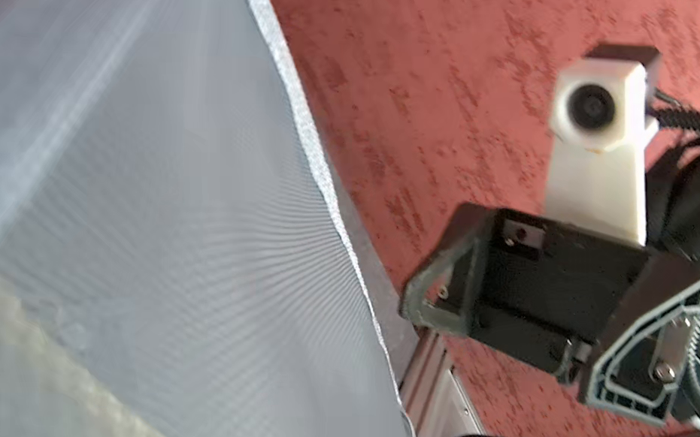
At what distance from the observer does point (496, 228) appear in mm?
261

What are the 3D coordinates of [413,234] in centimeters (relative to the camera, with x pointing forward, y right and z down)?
(77.0, 10.2, 2.4)

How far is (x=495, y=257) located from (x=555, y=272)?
1.27 inches

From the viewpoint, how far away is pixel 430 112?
2.320 feet

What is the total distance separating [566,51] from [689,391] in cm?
45.4

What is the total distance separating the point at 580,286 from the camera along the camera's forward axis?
0.23 meters

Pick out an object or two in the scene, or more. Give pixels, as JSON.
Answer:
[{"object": "pouch", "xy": [30, 259]}]

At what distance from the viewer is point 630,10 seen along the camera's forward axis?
0.58 meters

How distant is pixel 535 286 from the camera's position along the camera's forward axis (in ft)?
0.81

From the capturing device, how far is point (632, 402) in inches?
7.38

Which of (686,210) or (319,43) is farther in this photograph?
(319,43)

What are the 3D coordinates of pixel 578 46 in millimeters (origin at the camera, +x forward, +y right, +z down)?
(615, 288, -200)

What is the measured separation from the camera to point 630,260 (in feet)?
0.71

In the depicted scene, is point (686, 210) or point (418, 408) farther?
point (418, 408)

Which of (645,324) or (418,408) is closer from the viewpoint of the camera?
(645,324)

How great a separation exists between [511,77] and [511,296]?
0.47 metres

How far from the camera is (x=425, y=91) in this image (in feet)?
2.30

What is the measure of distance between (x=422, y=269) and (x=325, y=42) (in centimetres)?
57.8
